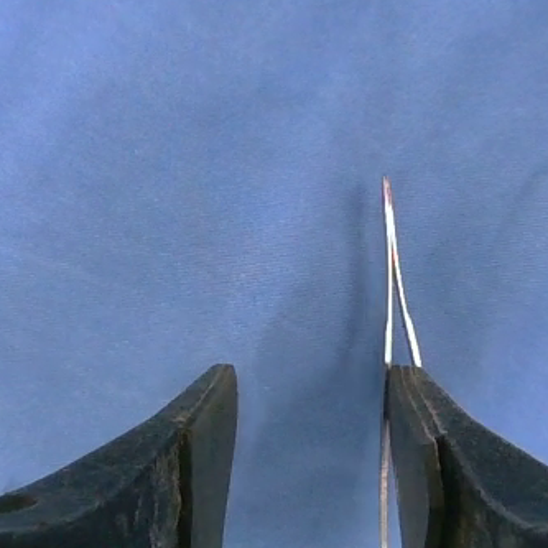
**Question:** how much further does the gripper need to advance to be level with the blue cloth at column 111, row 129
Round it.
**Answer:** 6 cm

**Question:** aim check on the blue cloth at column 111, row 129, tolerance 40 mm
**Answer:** no

